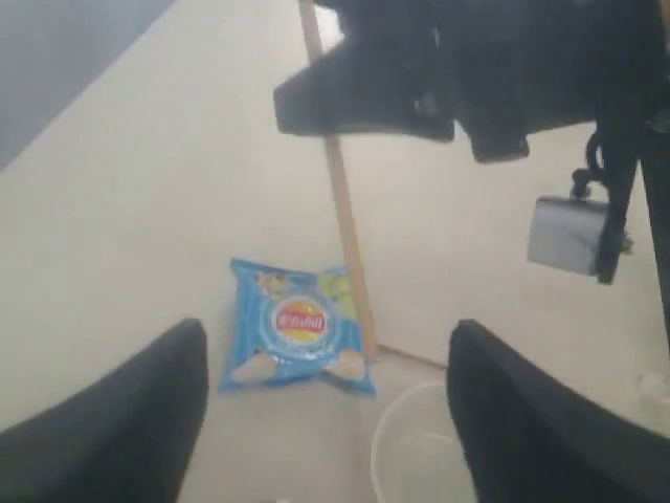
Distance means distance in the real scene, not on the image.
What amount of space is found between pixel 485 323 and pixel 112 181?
0.398 metres

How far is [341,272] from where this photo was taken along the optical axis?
469 millimetres

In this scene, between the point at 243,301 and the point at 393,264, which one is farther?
the point at 393,264

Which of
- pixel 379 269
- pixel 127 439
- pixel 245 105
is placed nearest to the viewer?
pixel 127 439

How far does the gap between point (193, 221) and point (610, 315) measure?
43.0 cm

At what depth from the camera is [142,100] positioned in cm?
61.5

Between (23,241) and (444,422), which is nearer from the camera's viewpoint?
(444,422)

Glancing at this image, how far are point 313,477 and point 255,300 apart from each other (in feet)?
0.467

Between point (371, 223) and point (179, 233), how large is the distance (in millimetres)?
196

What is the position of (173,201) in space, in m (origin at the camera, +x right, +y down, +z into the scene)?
(-0.164, -0.027, 0.527)

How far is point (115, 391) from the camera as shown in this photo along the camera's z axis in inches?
3.21

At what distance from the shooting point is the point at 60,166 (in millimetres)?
534

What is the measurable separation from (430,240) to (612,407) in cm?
22.3

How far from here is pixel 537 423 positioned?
77 mm

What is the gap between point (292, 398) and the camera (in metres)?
0.421

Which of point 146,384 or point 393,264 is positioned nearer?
point 146,384

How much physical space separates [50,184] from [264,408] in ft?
1.019

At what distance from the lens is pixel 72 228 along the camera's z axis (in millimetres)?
489

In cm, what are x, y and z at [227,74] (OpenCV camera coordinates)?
(-13.7, -19.8, 66.9)

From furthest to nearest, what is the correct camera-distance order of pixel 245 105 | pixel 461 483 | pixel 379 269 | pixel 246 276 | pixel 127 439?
pixel 245 105 > pixel 379 269 > pixel 246 276 > pixel 461 483 > pixel 127 439

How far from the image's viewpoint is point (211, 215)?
0.524m

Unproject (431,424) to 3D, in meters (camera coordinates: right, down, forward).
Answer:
(0.076, 0.152, 0.403)

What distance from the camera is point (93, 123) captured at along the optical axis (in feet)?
1.897
